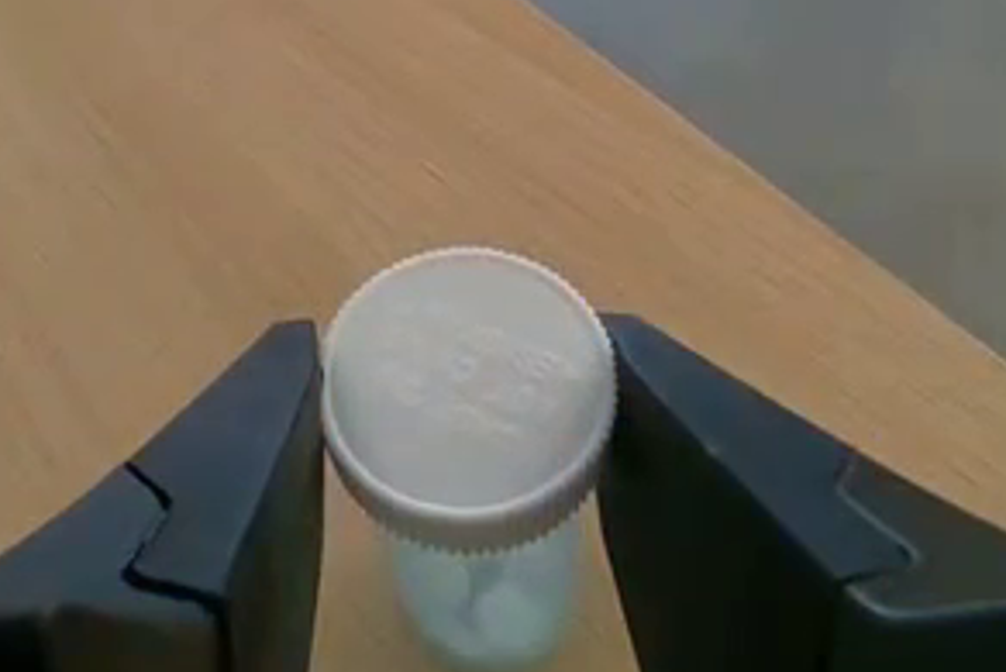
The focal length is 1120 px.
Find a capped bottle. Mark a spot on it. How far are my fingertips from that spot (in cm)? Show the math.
Where the fingertips would meet: at (469, 361), depth ≈ 10.9 cm
Capped bottle: at (470, 432), depth ≈ 8.9 cm
Ahead = object depth - fingertip depth = 8.9 - 10.9 = -2.0 cm
Right of the fingertips ≈ -0.2 cm
Down from the fingertips ≈ 0.2 cm
Straight-line distance = √(ahead² + right² + down²) = √((-2.0)² + (-0.2)² + 0.2²) = 2.0 cm
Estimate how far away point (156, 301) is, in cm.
17.2
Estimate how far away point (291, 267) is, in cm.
17.4
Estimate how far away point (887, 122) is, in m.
1.45
